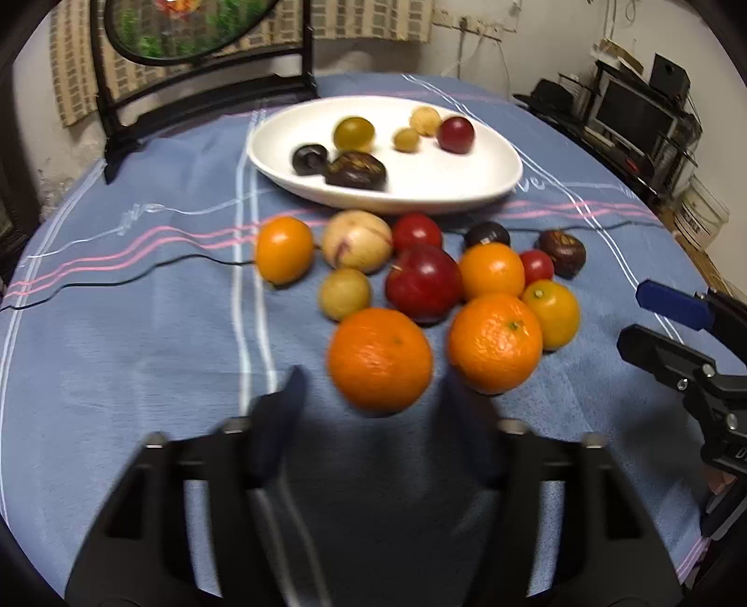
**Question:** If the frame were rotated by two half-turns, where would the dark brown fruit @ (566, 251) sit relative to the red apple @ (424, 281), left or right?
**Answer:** Right

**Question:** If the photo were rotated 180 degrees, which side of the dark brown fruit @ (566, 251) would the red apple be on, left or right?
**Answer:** Right

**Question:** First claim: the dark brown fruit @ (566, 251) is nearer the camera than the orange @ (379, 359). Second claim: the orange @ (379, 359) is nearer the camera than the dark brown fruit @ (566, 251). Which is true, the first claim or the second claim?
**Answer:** The second claim

